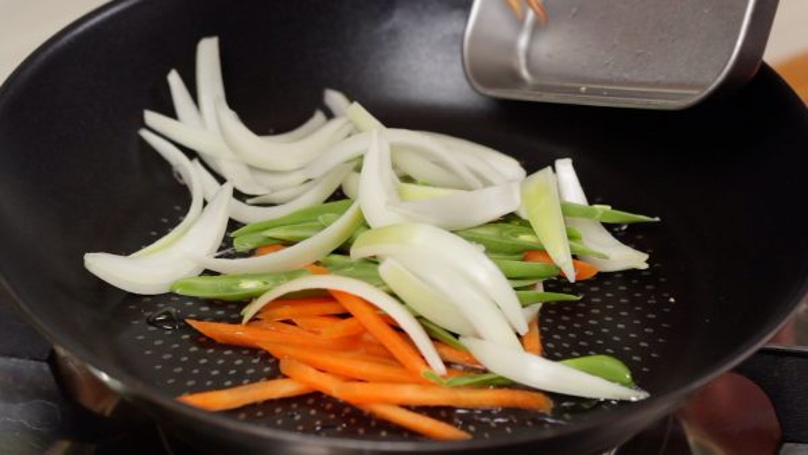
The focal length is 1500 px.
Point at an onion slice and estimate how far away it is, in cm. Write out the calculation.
Position in the image: (362, 294)
Edges: (268, 291), (432, 345)
Span in pixels = √((432 − 268)² + (345 − 291)²) = 173 px
Physical span ≈ 4.3 cm
Distance = focal length × physical span / span in pixels = 1500 × 4.3 / 173 = 37.3 cm
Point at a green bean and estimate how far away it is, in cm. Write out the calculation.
Position in the image: (515, 240)
Edges: (455, 232), (608, 256)
Span in pixels = √((608 − 455)² + (256 − 232)²) = 155 px
Physical span ≈ 4.1 cm
Distance = focal length × physical span / span in pixels = 1500 × 4.1 / 155 = 39.7 cm
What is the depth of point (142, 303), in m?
0.394
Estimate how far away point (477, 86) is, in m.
0.457
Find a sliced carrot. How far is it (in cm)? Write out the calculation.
Position in the image: (439, 395)
Edges: (334, 392), (550, 403)
Span in pixels = √((550 − 334)² + (403 − 392)²) = 216 px
Physical span ≈ 5.1 cm
Distance = focal length × physical span / span in pixels = 1500 × 5.1 / 216 = 35.4 cm
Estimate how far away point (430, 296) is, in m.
0.372
